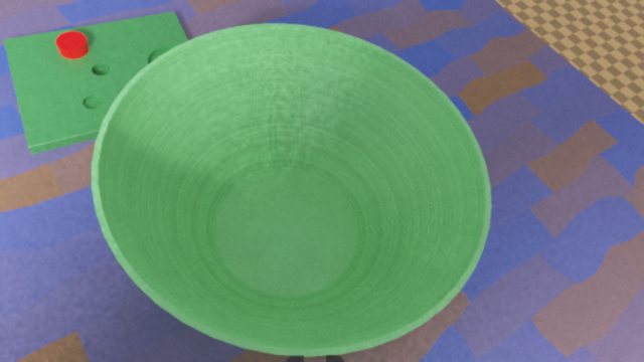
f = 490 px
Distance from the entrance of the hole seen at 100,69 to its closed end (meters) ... 0.009
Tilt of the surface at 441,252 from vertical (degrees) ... 30
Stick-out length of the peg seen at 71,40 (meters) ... 0.011
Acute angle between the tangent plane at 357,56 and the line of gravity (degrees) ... 16
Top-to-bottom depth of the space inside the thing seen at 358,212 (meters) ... 0.103
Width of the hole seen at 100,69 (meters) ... 0.016
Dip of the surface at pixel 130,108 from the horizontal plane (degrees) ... 74
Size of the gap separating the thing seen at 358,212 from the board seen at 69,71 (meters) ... 0.059
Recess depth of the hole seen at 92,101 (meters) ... 0.004
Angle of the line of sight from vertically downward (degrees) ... 35
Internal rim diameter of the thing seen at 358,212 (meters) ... 0.247
